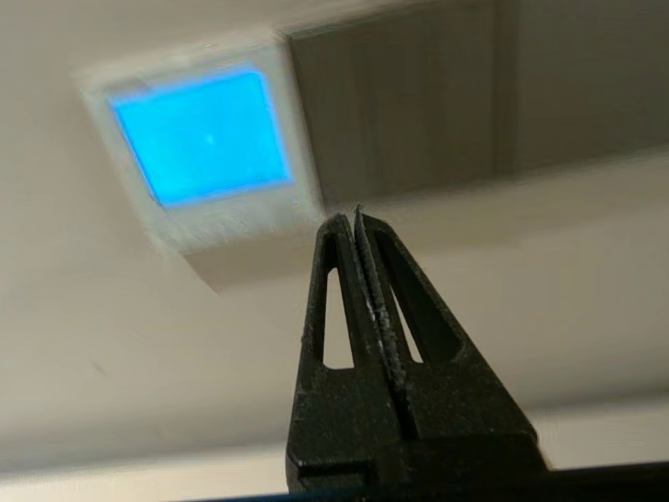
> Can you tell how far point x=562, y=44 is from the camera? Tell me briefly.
The range from the camera to point x=562, y=44 is 18.0 cm.
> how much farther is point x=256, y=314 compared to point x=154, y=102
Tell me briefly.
From the viewpoint, point x=256, y=314 is farther than point x=154, y=102 by approximately 8.8 cm.
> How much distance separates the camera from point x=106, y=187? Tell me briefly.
Point x=106, y=187 is at a depth of 21.0 cm.
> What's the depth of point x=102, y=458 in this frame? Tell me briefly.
Measured from the camera, point x=102, y=458 is 33.8 cm away.
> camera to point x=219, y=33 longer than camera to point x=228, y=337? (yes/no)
no
